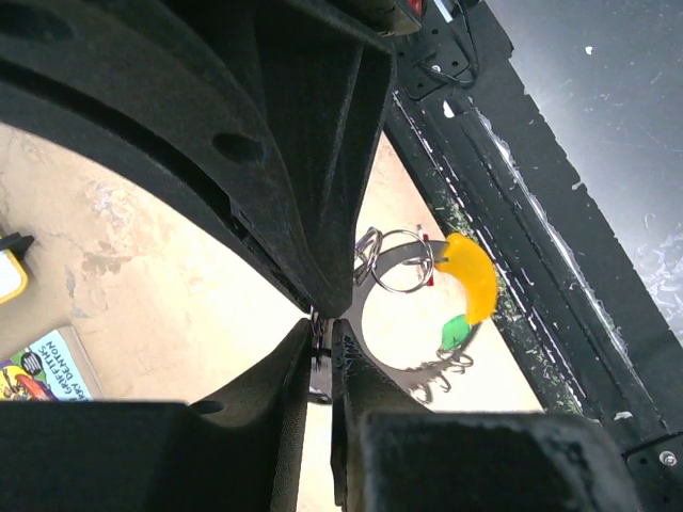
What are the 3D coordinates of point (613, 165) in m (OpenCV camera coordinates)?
(0.260, -0.092, 0.402)

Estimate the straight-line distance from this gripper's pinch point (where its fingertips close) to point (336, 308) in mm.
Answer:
27

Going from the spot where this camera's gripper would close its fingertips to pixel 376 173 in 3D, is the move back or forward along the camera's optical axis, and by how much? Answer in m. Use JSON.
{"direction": "forward", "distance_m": 0.307}

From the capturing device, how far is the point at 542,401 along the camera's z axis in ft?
1.403

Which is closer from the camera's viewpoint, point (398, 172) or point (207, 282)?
point (398, 172)

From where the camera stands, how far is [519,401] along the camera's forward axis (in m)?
0.433

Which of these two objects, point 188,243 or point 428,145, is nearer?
point 428,145

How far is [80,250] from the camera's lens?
53.7 cm

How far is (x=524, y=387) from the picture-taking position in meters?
0.431

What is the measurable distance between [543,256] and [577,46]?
0.210 m

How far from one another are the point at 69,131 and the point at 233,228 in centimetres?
3.7

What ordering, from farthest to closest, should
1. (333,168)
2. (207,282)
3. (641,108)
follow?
(207,282), (641,108), (333,168)

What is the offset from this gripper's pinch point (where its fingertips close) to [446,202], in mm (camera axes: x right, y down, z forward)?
(115, -87, 299)

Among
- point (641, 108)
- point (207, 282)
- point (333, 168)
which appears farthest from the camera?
point (207, 282)

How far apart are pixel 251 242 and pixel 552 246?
1.287 ft

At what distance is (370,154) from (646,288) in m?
0.402

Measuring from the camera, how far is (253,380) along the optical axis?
0.089 metres

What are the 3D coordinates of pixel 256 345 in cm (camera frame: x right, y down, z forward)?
(-10.6, 10.1, 49.0)

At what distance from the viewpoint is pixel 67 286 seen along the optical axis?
0.542 meters

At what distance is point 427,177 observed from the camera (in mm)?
450

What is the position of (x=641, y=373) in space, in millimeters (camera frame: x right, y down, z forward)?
(288, 112, 401)

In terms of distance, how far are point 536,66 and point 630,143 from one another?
118mm

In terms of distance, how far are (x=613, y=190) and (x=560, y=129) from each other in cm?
7.8

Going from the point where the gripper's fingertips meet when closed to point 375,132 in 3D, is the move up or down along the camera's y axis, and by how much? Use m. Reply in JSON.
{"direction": "up", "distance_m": 0.060}

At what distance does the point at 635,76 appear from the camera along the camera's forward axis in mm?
395

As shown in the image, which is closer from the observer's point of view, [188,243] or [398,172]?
[398,172]

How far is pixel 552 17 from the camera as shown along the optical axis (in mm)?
409
